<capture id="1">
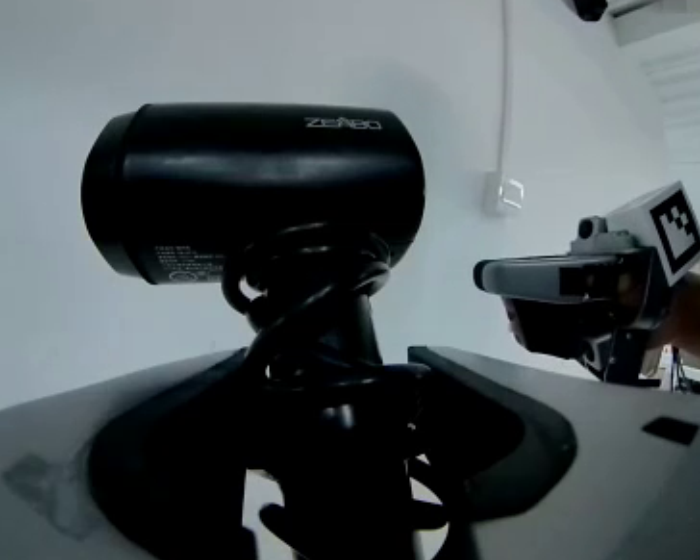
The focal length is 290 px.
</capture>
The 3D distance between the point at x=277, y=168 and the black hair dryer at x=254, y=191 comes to 0.011 m.
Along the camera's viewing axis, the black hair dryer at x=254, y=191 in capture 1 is 0.088 m out.
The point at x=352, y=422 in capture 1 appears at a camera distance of 0.088 m.
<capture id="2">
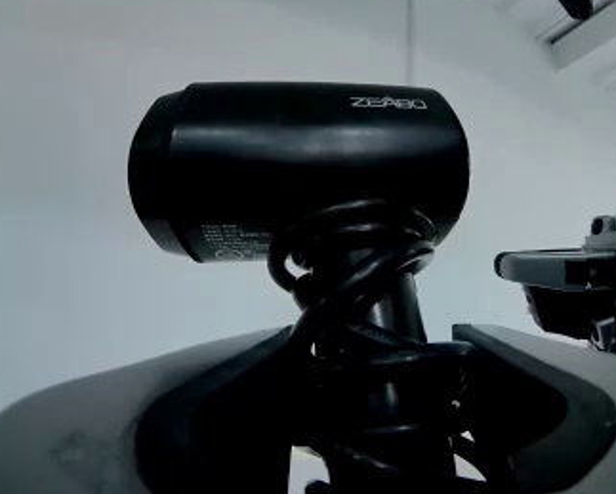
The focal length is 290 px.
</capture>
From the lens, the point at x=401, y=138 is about 0.092 m away.
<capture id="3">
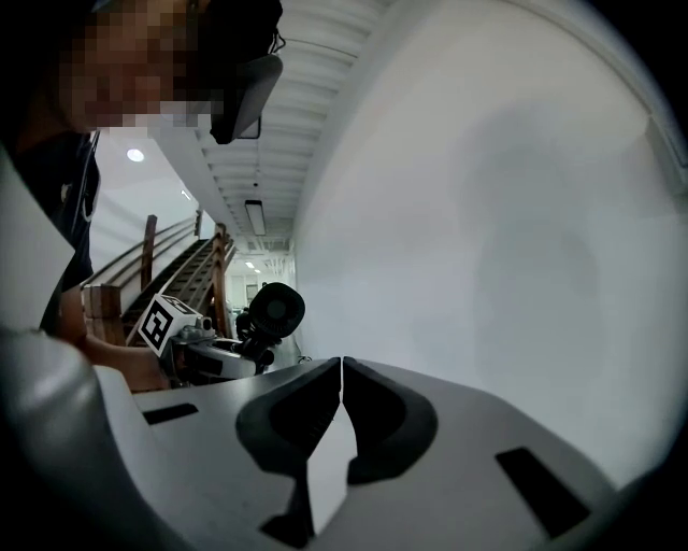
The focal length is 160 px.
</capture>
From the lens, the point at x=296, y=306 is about 0.197 m away.
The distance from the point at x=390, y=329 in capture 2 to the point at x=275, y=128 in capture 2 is 0.079 m.
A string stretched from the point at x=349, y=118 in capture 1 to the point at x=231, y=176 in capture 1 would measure 0.048 m.
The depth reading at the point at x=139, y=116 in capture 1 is 0.077 m.
